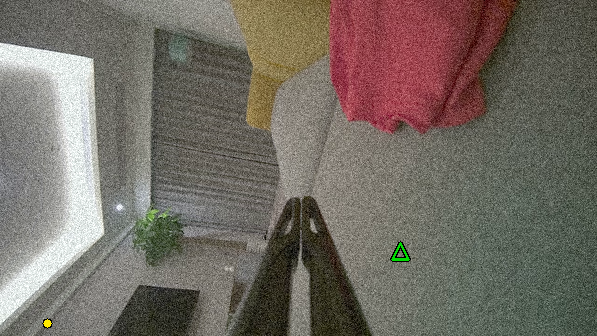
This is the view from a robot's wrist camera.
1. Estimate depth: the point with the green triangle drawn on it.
0.17 metres
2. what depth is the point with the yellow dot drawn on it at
2.05 metres
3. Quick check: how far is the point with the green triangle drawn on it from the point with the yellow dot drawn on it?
3.38 metres
